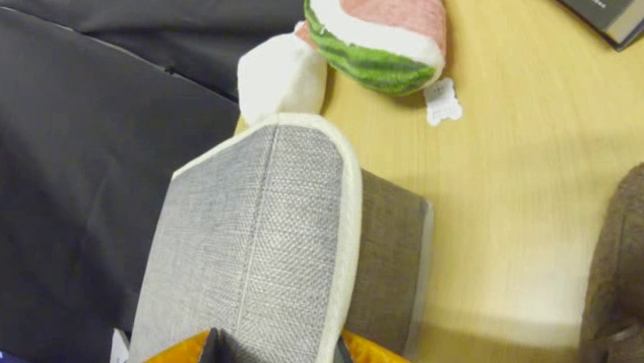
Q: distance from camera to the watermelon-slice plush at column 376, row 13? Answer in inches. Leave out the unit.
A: 10.5
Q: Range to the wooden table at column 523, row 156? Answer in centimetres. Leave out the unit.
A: 23.1
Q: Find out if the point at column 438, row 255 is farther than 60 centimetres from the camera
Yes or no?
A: no
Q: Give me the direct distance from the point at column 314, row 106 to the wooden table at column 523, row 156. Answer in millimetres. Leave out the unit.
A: 283
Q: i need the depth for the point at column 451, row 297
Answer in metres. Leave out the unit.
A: 0.233
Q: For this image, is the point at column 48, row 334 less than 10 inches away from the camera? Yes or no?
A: no
